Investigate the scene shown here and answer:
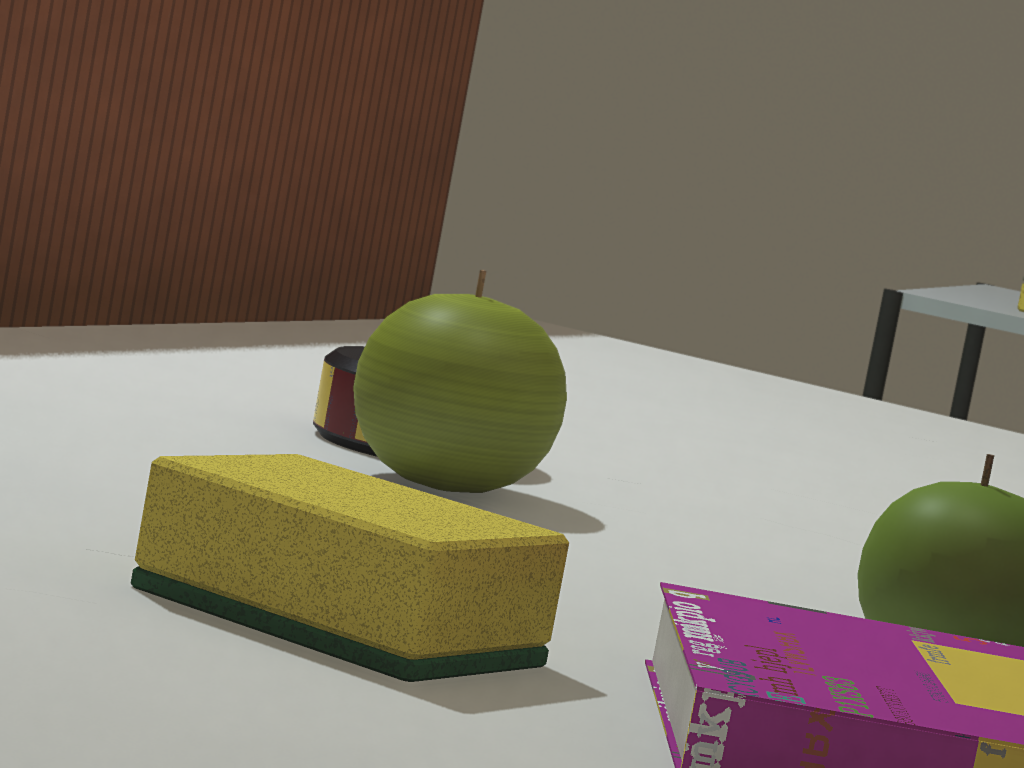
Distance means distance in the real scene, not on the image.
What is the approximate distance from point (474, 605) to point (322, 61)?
93.2cm

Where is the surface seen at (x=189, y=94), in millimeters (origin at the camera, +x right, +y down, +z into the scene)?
(-168, -150, 1666)

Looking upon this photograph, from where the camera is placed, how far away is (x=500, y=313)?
1193 mm

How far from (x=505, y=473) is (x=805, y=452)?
1.203 ft

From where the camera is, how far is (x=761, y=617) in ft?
3.04

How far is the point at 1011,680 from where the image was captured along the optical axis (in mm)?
903

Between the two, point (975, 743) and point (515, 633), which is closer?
point (975, 743)

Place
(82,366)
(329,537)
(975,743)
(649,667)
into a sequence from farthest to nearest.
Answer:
(82,366) → (649,667) → (329,537) → (975,743)

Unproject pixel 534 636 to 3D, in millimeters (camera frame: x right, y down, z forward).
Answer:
(6, 72, 916)

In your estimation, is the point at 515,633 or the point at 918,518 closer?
the point at 515,633

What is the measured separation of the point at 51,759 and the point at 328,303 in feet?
3.72

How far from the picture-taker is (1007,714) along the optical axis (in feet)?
2.80

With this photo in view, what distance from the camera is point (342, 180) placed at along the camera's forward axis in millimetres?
1833

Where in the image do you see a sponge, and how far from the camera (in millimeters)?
[350, 564], 882 millimeters

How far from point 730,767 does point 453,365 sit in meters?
0.38

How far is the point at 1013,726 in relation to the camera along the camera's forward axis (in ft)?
2.75

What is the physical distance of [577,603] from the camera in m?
1.03

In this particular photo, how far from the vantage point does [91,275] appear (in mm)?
1620
